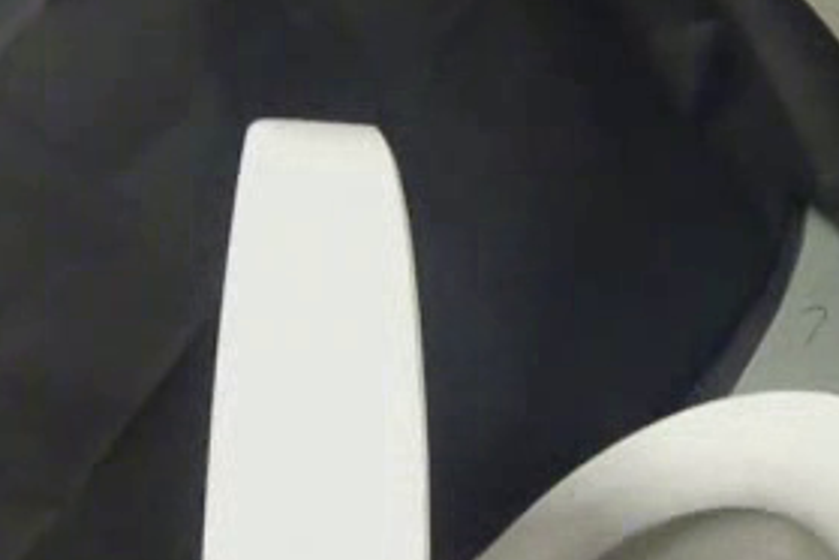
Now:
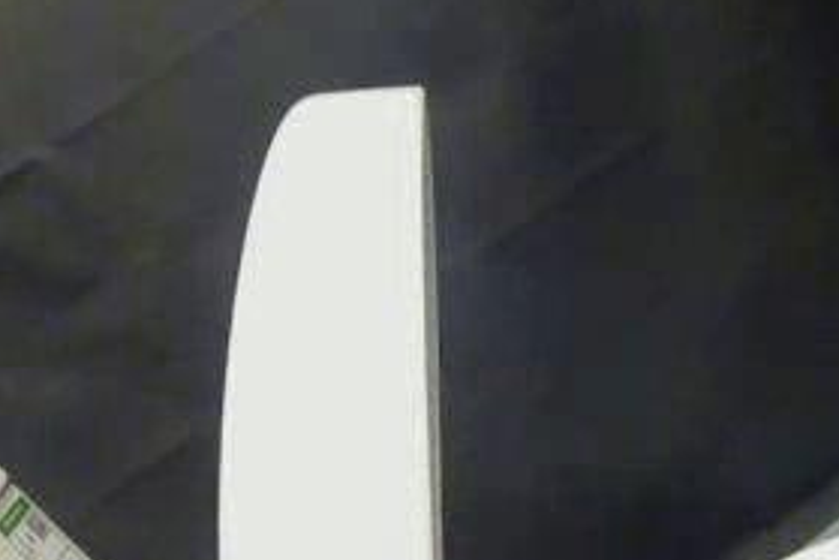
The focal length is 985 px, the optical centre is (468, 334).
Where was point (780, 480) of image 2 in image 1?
[646, 418]
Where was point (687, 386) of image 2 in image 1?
[508, 353]
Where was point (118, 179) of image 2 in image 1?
out of view
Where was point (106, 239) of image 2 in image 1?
out of view
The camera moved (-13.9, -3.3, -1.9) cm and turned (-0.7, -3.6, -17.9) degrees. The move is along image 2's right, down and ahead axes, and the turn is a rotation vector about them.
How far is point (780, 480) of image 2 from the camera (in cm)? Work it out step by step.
In image 1: (646, 418)
Lens distortion: too large to triangulate
Depth by eye: about 110.3 cm
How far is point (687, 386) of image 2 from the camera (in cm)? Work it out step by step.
In image 1: (508, 353)
Lens distortion: too large to triangulate
Depth by eye: about 105.0 cm
